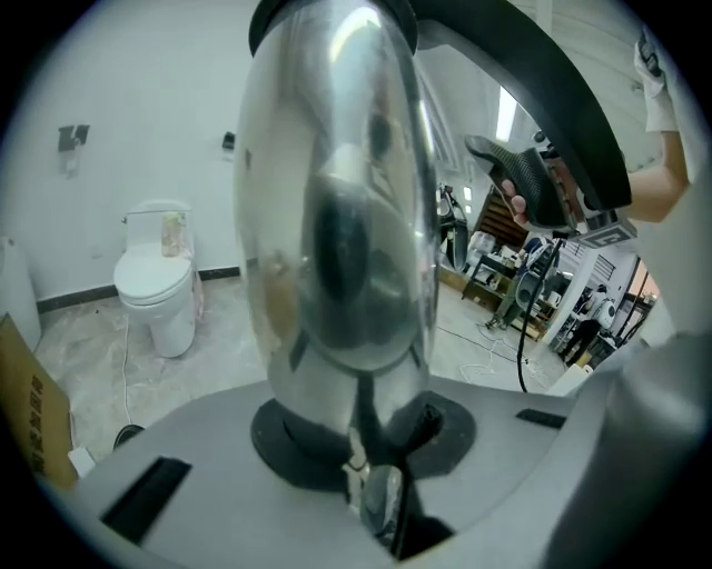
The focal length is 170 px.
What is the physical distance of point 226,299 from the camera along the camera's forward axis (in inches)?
39.63

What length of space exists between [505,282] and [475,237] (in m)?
1.684

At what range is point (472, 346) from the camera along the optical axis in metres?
1.415

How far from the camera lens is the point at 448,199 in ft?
3.931

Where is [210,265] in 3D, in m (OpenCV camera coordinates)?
(-1.179, -0.131, 1.084)

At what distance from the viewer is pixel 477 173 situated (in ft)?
9.825

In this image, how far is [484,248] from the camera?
10.950 ft

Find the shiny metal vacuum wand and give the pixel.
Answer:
(335, 223)

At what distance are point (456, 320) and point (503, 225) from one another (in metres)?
3.434

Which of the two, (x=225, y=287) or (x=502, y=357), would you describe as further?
(x=502, y=357)

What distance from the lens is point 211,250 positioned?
3.433 ft

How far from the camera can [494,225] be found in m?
3.506

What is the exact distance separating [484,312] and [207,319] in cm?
338.2

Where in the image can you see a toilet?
(157, 283)

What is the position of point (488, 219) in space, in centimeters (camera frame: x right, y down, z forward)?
(339.4, -161.7, 357.8)

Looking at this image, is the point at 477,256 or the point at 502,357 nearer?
the point at 502,357

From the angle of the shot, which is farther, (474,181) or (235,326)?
(474,181)

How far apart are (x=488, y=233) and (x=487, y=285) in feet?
4.835

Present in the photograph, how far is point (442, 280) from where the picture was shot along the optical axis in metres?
3.193
